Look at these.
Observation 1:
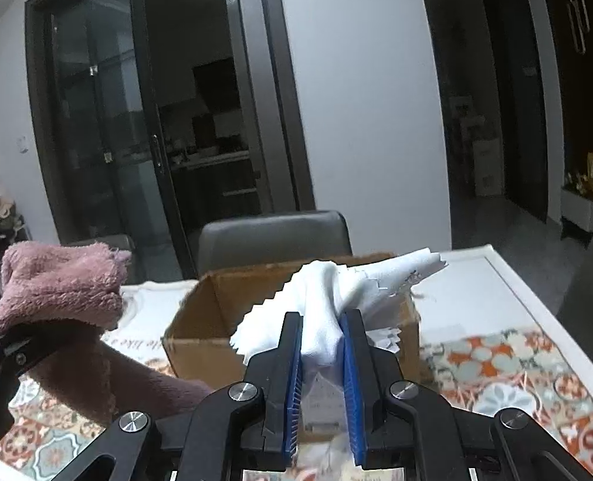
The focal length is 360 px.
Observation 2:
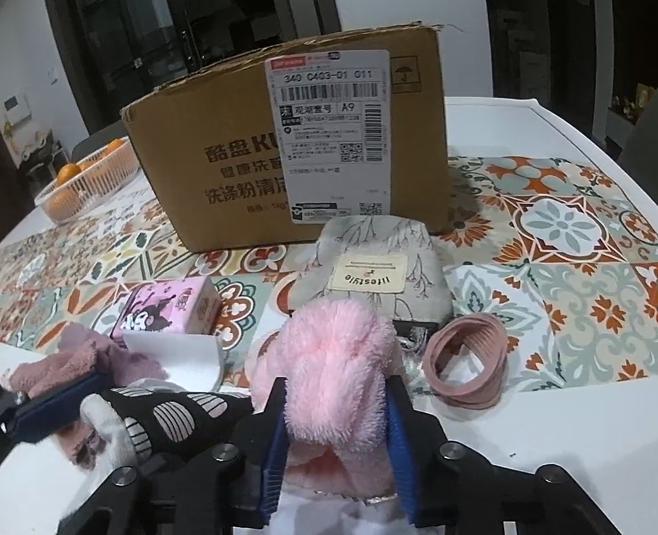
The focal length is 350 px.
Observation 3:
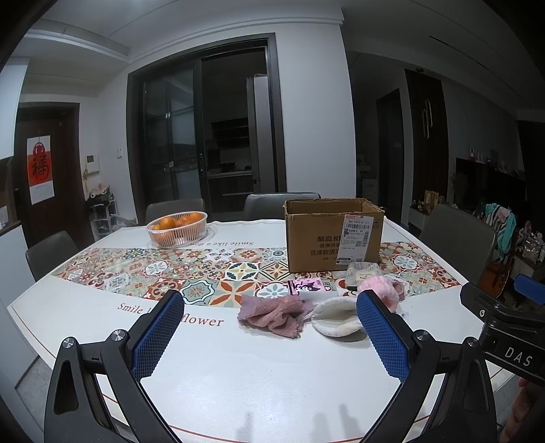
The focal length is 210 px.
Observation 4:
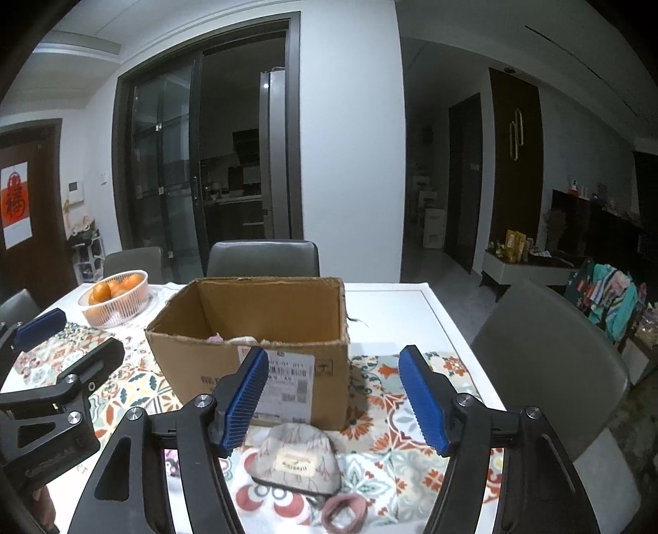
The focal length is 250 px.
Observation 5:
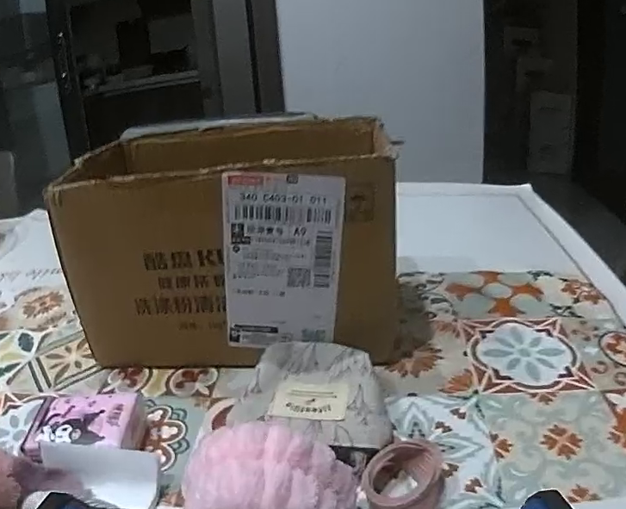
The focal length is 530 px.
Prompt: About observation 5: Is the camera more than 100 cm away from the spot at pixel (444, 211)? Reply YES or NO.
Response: NO.

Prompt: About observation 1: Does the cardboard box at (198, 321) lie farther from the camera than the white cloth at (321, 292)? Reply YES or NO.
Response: YES.

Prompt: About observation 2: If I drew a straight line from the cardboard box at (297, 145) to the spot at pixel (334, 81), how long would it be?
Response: 5.1 cm.

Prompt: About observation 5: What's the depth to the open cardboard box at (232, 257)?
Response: 33.9 cm.

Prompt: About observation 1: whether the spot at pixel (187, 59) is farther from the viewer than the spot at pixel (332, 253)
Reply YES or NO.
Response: YES.

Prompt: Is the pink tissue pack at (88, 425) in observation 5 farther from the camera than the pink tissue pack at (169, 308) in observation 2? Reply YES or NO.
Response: YES.

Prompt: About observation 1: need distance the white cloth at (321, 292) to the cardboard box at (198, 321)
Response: 30.5 cm.

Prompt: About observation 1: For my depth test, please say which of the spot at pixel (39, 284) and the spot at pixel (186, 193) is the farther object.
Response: The spot at pixel (186, 193).

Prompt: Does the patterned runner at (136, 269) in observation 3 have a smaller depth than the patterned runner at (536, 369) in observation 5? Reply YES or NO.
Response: NO.

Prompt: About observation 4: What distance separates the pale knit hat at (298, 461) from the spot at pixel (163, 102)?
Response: 218.1 cm.

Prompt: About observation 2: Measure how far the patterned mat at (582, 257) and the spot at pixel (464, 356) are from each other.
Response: 13.1 cm.

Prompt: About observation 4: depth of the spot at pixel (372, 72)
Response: 105.2 cm.

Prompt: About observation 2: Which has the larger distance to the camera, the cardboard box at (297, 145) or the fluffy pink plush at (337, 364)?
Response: The cardboard box.

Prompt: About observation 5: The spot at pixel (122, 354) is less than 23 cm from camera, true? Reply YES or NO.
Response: NO.

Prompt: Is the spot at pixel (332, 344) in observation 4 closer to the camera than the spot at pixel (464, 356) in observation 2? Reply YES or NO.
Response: NO.

